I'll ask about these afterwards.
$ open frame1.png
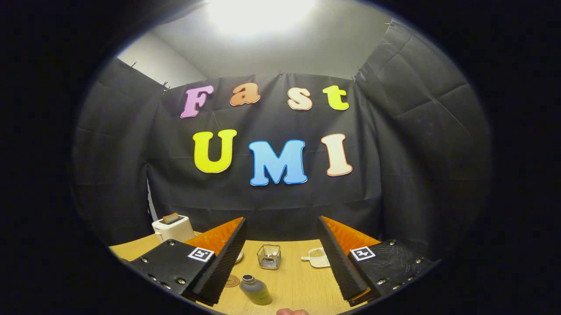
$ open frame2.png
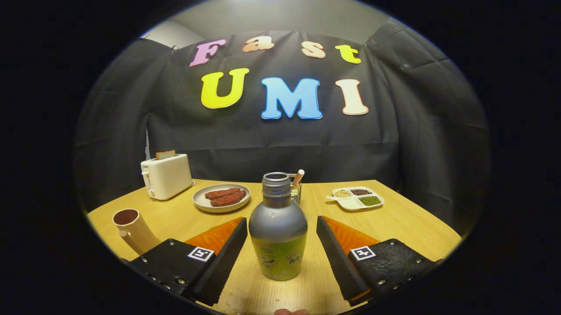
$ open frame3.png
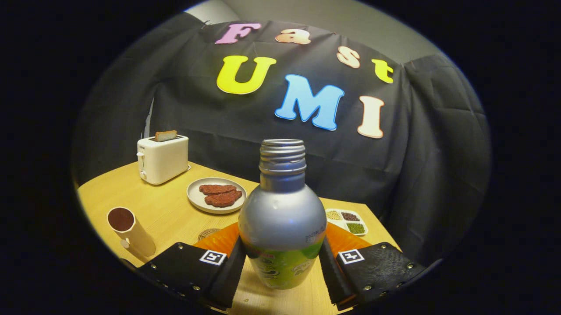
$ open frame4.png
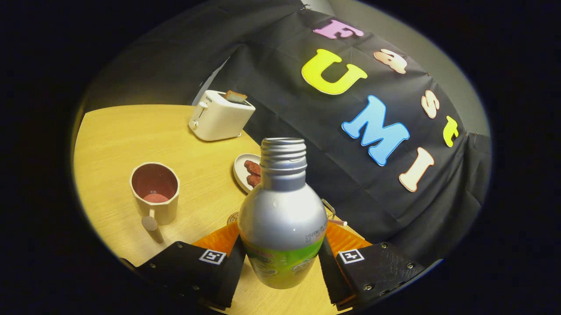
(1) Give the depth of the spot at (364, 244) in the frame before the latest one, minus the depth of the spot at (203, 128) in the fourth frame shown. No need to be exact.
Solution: -35 cm
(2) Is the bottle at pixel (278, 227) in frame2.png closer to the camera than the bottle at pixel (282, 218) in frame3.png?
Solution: No
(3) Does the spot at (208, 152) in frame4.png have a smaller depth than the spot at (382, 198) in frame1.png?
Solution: Yes
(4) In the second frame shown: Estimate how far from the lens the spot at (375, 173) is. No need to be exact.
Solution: 68 cm
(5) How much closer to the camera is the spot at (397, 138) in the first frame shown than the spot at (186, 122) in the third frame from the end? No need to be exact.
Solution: 13 cm
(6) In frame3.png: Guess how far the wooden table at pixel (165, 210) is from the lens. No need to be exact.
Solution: 28 cm
